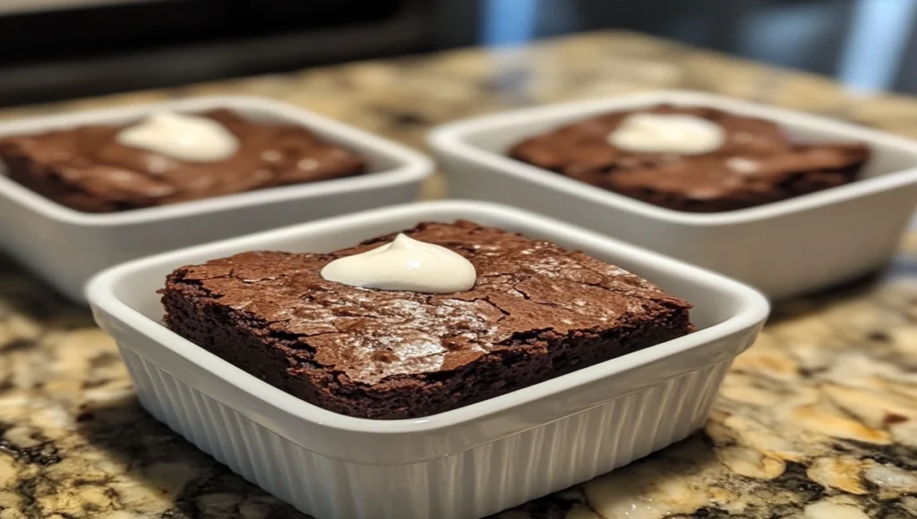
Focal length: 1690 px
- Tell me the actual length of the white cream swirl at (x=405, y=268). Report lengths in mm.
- approx. 31 millimetres
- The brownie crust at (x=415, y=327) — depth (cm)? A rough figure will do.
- approx. 32 centimetres
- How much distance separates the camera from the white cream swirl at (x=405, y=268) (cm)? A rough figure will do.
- approx. 33 centimetres
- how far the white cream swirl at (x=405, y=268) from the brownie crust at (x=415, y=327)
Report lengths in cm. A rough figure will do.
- approx. 2 centimetres
